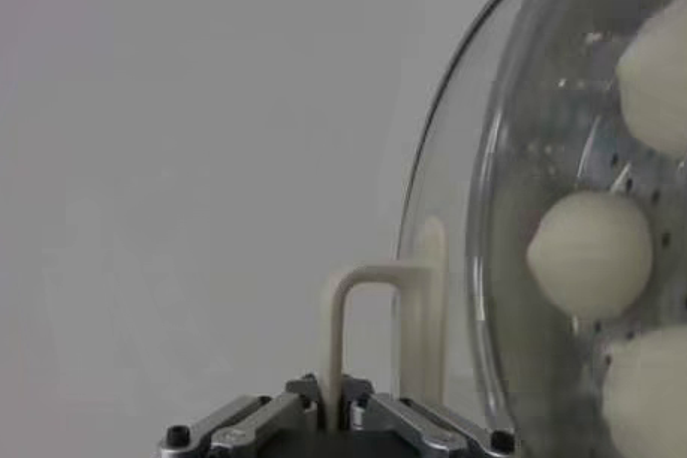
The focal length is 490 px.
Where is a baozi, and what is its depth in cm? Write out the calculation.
Pixel: (590, 255)
Edges: (590, 192), (590, 322)
Size in the image = 322 - 192 = 130 px
Actual size ~ 7.6 cm
Distance from the camera = focal length * actual size / size in the image = 490 * 7.6 / 130 = 28.6 cm
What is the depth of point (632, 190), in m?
0.28
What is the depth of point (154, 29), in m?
0.53
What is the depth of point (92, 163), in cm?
54.2
